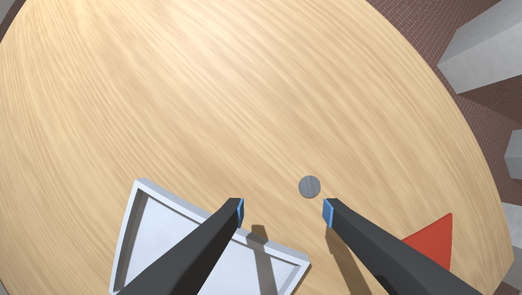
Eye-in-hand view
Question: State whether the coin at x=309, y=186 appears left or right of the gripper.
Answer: The coin at x=309, y=186? right.

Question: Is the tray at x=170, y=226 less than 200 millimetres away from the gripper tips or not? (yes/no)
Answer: yes

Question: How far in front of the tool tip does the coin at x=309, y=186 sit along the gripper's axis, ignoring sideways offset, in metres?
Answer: 0.041 metres in the pointing direction.

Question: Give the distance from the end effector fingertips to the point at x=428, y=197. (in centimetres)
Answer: About 16.7 centimetres.

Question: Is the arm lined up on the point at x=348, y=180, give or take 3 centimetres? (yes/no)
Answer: no

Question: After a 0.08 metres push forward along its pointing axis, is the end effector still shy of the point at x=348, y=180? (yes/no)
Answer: no

